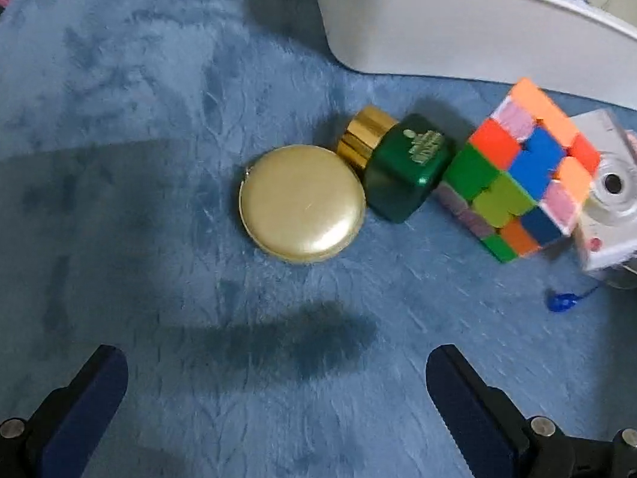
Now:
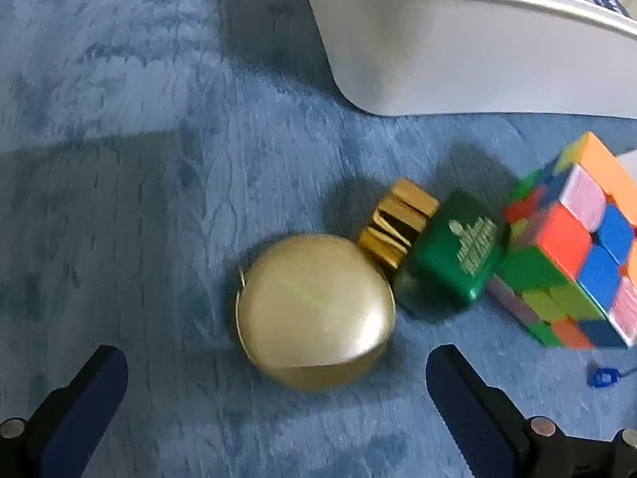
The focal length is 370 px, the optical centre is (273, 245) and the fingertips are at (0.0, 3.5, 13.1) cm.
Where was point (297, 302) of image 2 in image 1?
[287, 193]
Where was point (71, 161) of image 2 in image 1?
[114, 93]
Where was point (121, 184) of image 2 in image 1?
[156, 110]
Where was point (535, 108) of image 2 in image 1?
[497, 78]
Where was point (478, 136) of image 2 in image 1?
[444, 93]
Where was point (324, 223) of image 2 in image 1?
[314, 142]
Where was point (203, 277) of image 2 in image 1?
[215, 176]
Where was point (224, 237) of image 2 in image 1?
[235, 148]
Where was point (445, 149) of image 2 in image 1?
[413, 101]
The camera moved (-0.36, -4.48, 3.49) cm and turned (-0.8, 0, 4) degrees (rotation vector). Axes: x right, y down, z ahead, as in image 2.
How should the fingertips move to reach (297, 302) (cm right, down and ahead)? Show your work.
In image 1: (287, 193)
Lens distortion: small
With the camera's turn undone = (287, 193) rotated by (0.8, 0, -4) degrees = (283, 187)
Shift in y = 187 − 302 = -115 px
Pixels from centre = 187 − 245 = -58 px
Depth = (focal length × move down − pixels from centre × move ahead) / shift = (370 × (-4.48) − (-58) × 3.49) / (-115) = (-1657.6 − (-202.42)) / (-115) = -1455.18 / (-115) = 12.7 cm
Right of the camera = (x − centre x) × depth / focal length = (297 − 273) × 12.7 / 370 = 0.8 cm
Down from the camera = (y − centre y) × depth / focal length = (302 − 245) × 12.7 / 370 = 2.0 cm
Offset = (right, down, depth) − fingertips = (0.8, 2.0, 12.7) − (0.0, 3.5, 13.1) = (0.8, -1.5, -0.4) cm
Is that point where the fingertips would close? maybe
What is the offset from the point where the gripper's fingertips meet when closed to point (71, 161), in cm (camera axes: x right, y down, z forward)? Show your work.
In image 1: (114, 93)
Lens distortion: too large to triangulate
Depth ≈ 14.9 cm
Right of the camera ≈ -9.3 cm
Down from the camera ≈ -3.9 cm
Offset = (right, down, depth) − fingertips = (-9.3, -3.9, 14.9) − (0.0, 3.5, 13.1) = (-9.3, -7.4, 1.8) cm
Is that point where the fingertips would close? no
